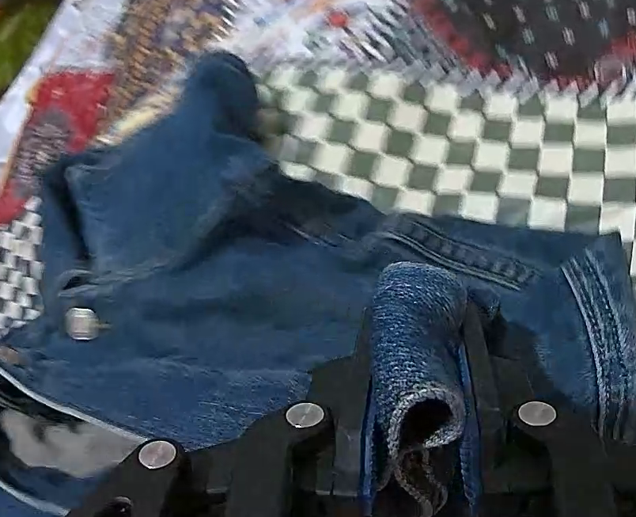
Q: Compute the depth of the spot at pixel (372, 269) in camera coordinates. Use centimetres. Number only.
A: 18.7
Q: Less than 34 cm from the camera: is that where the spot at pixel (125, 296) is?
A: Yes
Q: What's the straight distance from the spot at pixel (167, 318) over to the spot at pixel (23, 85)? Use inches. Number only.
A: 34.4
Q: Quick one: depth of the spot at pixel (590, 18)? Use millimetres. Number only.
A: 214
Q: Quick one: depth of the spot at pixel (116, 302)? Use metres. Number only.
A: 0.223
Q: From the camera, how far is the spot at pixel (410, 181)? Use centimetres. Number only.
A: 22.0
